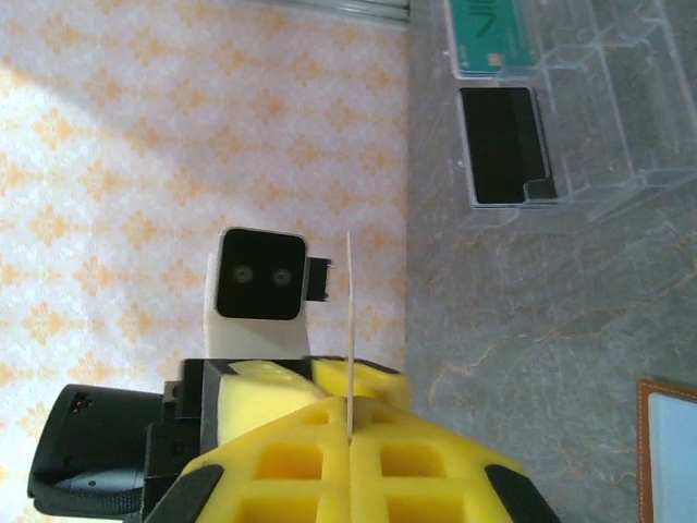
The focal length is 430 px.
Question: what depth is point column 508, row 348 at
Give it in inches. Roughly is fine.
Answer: 16 in

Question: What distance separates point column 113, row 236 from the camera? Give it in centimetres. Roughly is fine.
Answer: 64 cm

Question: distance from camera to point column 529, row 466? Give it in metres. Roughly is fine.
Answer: 0.36 m

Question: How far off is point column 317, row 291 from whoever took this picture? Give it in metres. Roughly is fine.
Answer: 0.22 m

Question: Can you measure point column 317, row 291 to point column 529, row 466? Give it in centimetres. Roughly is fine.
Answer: 28 cm

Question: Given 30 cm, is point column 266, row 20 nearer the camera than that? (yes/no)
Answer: no

